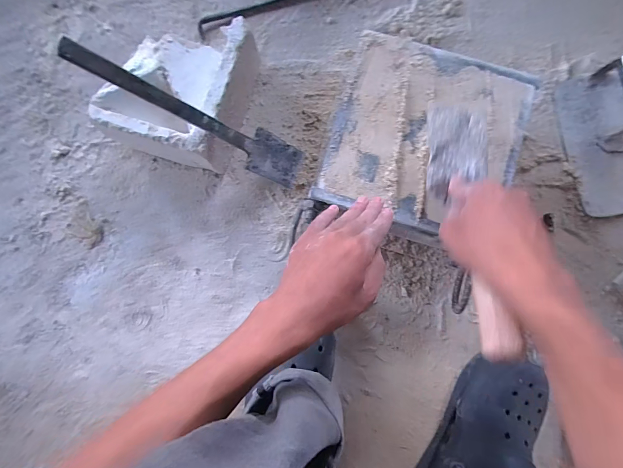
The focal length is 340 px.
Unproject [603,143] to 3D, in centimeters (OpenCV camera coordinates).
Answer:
(46.8, -14.4, 54.8)

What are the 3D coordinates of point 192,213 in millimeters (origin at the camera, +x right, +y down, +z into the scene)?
(-186, -32, 537)

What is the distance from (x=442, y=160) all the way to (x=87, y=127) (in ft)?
1.826

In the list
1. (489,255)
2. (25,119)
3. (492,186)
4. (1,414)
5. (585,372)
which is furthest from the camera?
(25,119)

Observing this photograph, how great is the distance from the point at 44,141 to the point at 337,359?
597 mm

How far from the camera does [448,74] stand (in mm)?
432

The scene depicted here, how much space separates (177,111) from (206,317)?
11.66 inches

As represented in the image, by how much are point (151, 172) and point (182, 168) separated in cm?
5.3

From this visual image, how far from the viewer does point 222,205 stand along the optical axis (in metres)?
0.546

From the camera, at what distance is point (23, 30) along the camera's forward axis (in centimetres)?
59.7

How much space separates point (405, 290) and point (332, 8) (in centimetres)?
48.4

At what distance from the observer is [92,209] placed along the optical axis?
0.549 m

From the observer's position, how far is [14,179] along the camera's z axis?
566 mm

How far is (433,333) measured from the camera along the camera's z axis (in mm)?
527

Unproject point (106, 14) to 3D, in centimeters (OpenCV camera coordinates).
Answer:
(-35.4, -37.9, 59.2)

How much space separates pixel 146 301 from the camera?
0.524 metres

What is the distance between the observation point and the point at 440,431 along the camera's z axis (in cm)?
50.0

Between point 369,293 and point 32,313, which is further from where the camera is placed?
point 32,313

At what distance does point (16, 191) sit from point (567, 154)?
0.896 m

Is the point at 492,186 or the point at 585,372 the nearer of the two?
the point at 585,372

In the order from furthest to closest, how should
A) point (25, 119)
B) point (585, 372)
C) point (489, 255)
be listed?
point (25, 119)
point (489, 255)
point (585, 372)

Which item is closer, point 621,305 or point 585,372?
point 585,372

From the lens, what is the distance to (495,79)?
1.412 feet
